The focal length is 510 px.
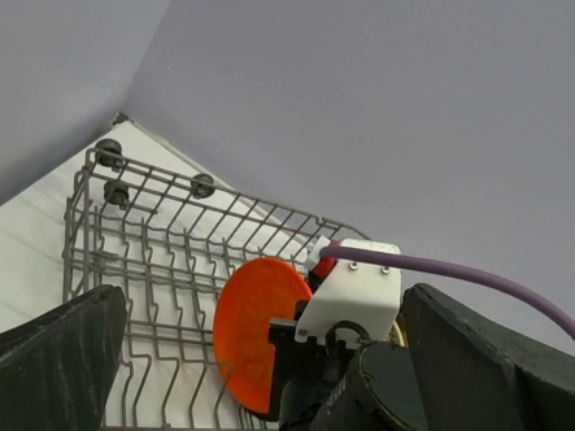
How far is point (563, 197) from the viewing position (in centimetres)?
72.2

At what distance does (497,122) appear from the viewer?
0.691 meters

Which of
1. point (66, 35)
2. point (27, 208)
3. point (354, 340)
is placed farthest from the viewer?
point (27, 208)

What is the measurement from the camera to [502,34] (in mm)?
637

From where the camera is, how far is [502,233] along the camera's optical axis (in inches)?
30.22

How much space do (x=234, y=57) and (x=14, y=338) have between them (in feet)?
2.201

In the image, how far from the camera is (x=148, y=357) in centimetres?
50.0

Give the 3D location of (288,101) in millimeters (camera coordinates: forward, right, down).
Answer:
(738, 2, -162)

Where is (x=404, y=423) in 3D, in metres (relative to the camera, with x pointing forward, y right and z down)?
(0.216, 0.051, 0.091)

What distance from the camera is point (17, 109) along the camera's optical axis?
0.499 metres

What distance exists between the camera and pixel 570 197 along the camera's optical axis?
2.361 feet

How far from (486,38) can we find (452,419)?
0.632 meters

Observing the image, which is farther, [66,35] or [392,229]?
[392,229]

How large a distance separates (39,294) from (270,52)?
0.432 meters

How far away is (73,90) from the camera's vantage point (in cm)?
59.2

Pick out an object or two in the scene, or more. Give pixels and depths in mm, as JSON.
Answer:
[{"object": "orange plate", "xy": [255, 330], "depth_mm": 519}, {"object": "rack", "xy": [143, 247], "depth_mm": 603}]

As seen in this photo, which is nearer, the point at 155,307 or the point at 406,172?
the point at 155,307

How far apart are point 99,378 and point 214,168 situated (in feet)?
2.304
